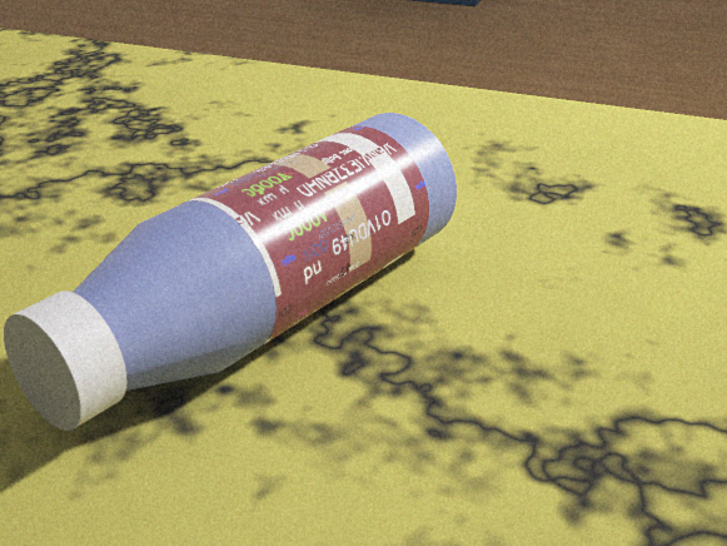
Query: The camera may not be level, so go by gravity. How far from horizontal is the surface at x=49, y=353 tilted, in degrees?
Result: 90
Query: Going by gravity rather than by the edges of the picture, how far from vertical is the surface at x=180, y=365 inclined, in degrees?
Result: 19
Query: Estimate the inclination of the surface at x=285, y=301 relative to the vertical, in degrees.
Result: 1
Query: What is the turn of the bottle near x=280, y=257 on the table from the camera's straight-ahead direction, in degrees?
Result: 38
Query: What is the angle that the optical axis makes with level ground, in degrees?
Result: 31
